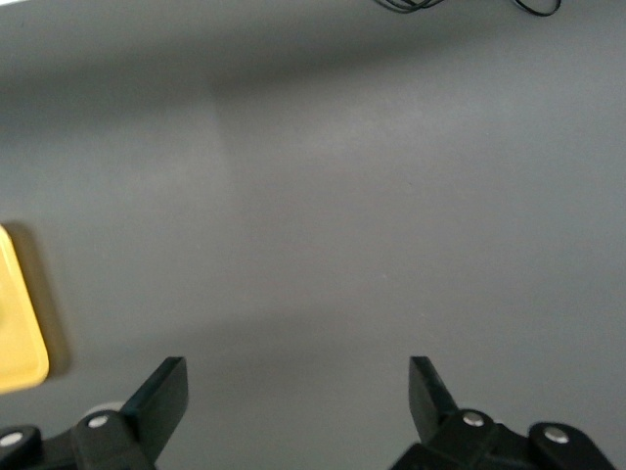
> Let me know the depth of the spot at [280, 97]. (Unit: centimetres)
56.3 cm
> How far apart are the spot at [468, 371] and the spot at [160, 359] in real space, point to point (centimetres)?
49.5 cm
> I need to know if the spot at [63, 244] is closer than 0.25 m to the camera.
no
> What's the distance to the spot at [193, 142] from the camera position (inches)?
22.5 in
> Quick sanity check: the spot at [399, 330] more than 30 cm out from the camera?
yes
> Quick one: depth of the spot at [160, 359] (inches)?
24.0 in
